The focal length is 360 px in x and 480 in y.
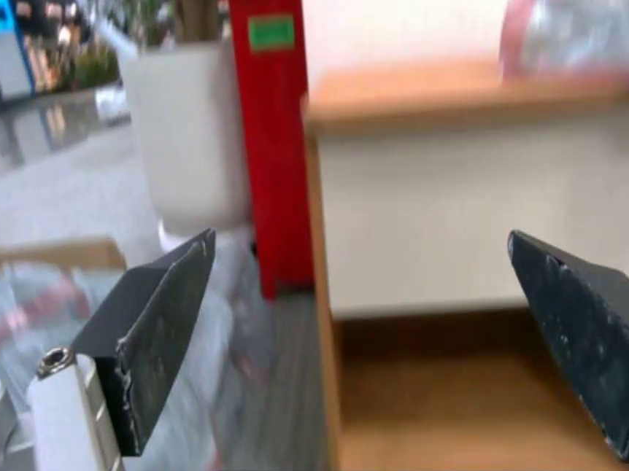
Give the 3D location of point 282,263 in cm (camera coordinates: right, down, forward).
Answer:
(-8.0, 5.4, 92.7)

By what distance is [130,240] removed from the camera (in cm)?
135.4

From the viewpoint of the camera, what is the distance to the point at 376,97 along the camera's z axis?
319 mm

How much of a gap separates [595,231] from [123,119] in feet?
13.563

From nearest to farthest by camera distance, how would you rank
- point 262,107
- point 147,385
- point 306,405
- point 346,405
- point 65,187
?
point 147,385 < point 346,405 < point 306,405 < point 262,107 < point 65,187

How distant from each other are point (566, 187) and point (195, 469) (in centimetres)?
43.5

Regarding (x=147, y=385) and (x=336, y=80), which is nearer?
(x=147, y=385)

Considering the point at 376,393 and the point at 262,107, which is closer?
the point at 376,393

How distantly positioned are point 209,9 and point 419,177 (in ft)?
2.716

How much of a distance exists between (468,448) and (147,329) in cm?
51.9

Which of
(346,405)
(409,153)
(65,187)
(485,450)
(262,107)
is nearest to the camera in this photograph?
(409,153)

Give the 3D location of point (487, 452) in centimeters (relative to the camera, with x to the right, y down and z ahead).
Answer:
(23.9, 22.5, 48.2)

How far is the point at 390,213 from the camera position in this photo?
13.36 inches

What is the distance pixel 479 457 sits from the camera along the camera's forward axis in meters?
0.478

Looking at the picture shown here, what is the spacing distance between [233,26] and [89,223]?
1.135 meters

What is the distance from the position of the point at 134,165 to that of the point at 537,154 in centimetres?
228.6

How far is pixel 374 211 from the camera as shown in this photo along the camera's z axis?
340 mm

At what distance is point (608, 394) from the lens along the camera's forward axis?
0.077 metres

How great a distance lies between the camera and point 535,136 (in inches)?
12.09

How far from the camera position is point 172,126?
0.900 m

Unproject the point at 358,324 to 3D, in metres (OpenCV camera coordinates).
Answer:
(0.090, 0.134, 0.716)

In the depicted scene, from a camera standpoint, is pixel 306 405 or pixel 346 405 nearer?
pixel 346 405

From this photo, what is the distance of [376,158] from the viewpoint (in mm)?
324
